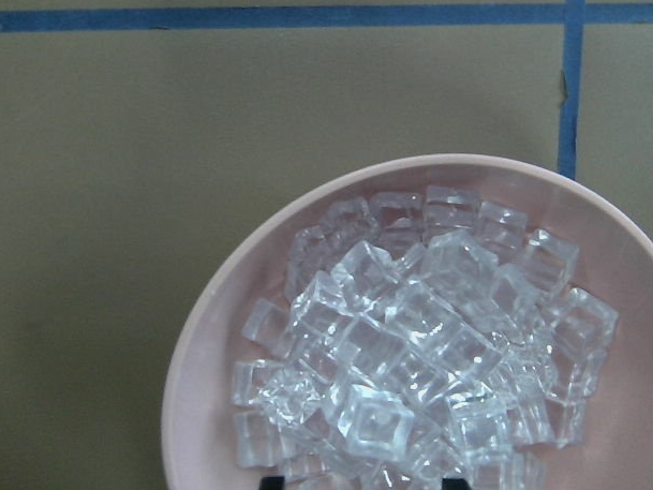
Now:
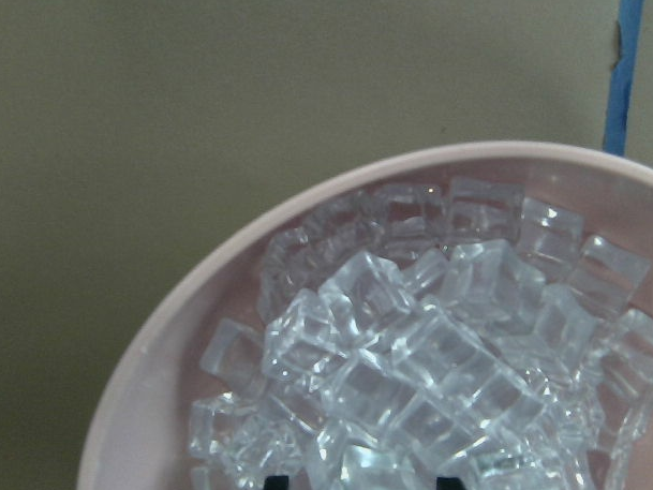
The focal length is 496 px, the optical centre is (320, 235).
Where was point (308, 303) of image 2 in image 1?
[322, 281]
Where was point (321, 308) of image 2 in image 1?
[333, 285]
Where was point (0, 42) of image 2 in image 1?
[99, 97]
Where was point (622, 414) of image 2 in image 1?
[570, 372]
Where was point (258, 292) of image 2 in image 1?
[286, 276]
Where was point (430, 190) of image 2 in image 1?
[413, 197]
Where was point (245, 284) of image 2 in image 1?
[276, 269]
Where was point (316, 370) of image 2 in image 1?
[330, 332]
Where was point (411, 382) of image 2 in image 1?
[400, 338]
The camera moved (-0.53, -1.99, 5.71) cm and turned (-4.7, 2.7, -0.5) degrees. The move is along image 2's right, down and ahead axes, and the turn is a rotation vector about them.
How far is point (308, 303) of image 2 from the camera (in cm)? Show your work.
In image 1: (322, 281)
Lens distortion: small
Corrected for the turn = (322, 281) rotated by (4.7, -2.7, 0.5) degrees = (298, 240)
Parallax in y = 240 − 303 = -63 px
Pixels from centre = 240 − 235 = 5 px
Depth = (focal length × move down − pixels from centre × move ahead) / parallax = (496 × (-1.99) − 5 × 5.71) / (-63) = (-987.04 − 28.55) / (-63) = -1015.59 / (-63) = 16.1 cm
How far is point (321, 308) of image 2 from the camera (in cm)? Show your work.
In image 1: (333, 285)
Lens distortion: small
Corrected for the turn = (333, 285) rotated by (4.7, -2.7, 0.5) degrees = (309, 244)
Parallax in y = 244 − 308 = -64 px
Pixels from centre = 244 − 235 = 9 px
Depth = (focal length × move down − pixels from centre × move ahead) / parallax = (496 × (-1.99) − 9 × 5.71) / (-64) = (-987.04 − 51.39) / (-64) = -1038.43 / (-64) = 16.2 cm
